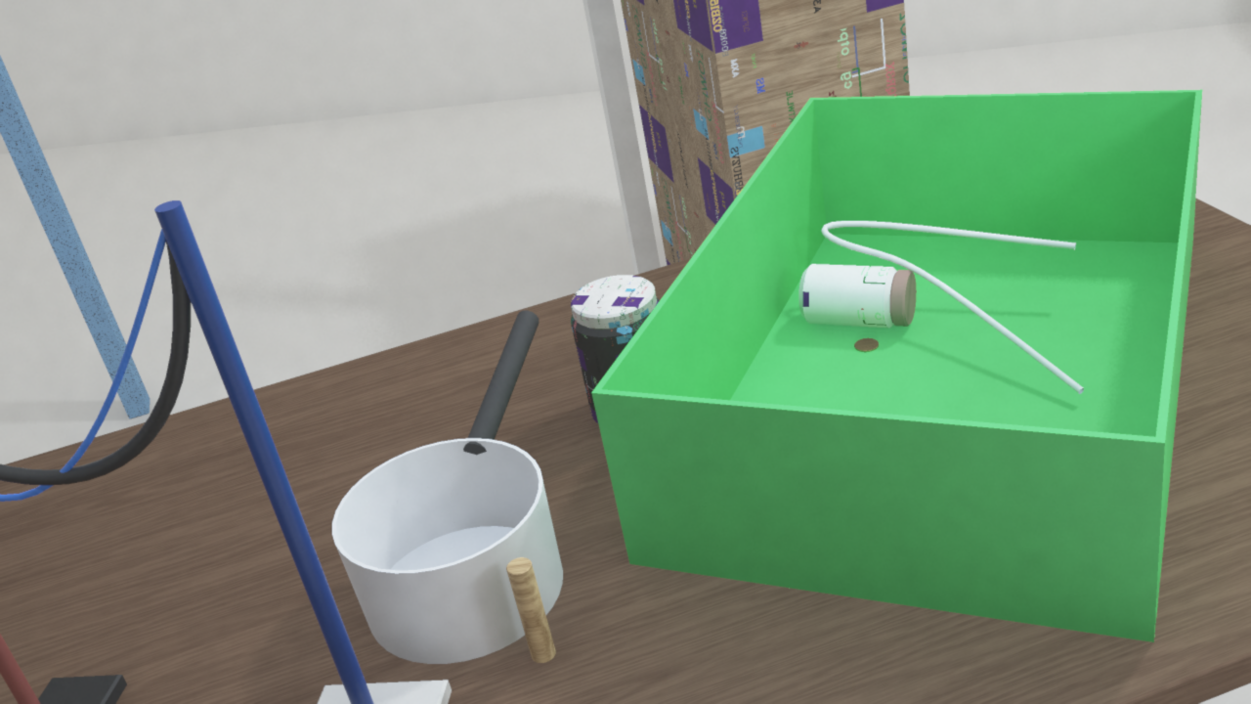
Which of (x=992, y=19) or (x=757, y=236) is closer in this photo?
(x=757, y=236)

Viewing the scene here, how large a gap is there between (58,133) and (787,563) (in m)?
4.608

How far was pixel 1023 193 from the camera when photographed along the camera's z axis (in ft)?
4.459

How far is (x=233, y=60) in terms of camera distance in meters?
4.521

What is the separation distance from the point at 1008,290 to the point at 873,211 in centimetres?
20.7

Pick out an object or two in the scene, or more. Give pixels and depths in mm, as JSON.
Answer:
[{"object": "coin", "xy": [866, 344], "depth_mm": 1252}]

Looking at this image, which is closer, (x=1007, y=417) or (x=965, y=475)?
(x=965, y=475)

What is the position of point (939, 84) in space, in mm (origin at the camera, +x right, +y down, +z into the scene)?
(958, -815, 3821)

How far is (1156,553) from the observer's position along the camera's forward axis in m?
0.828

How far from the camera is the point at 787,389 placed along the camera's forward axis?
121.1 cm

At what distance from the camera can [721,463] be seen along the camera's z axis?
3.072 ft

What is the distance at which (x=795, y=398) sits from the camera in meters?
1.196

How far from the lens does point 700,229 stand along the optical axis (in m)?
2.599

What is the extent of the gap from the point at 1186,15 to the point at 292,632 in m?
3.672

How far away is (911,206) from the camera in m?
1.420

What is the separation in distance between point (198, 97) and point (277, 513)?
418.6cm

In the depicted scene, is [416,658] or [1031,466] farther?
[416,658]

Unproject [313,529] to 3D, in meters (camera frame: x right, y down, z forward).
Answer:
(-0.288, 0.163, 1.154)
